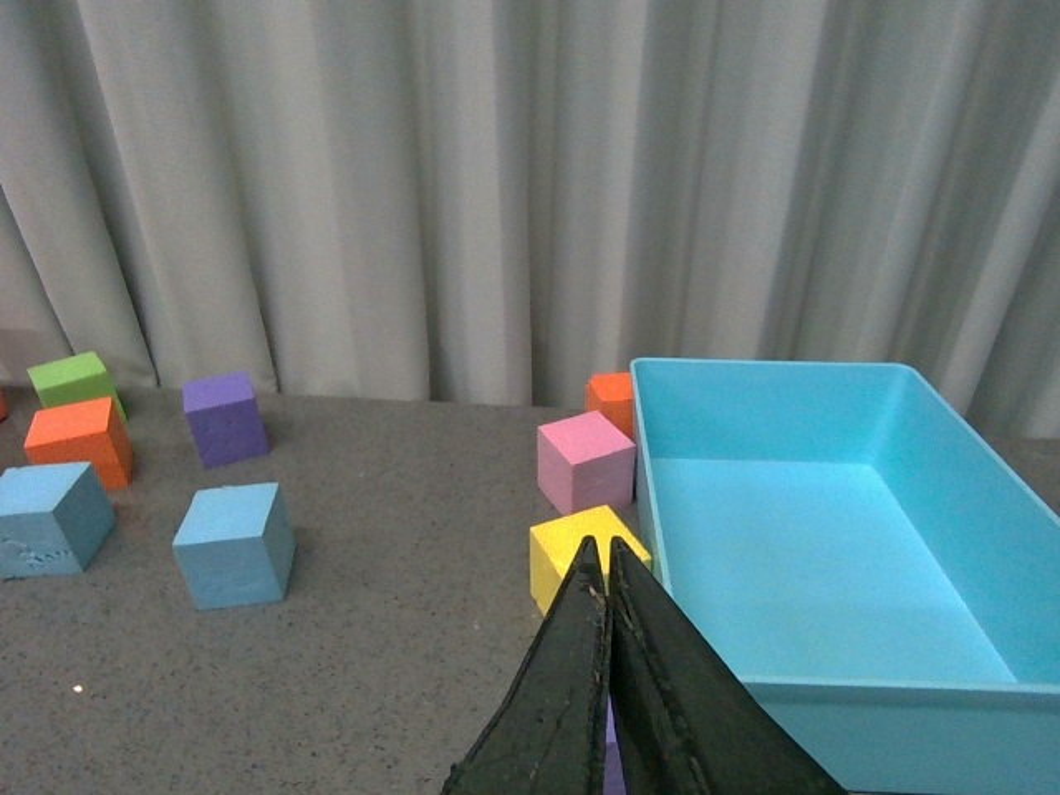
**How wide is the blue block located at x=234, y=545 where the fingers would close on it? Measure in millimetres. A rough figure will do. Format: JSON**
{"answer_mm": 82}

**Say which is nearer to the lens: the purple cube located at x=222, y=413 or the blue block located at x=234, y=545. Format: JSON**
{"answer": "blue block"}

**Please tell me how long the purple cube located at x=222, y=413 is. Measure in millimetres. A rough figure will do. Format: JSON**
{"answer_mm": 84}

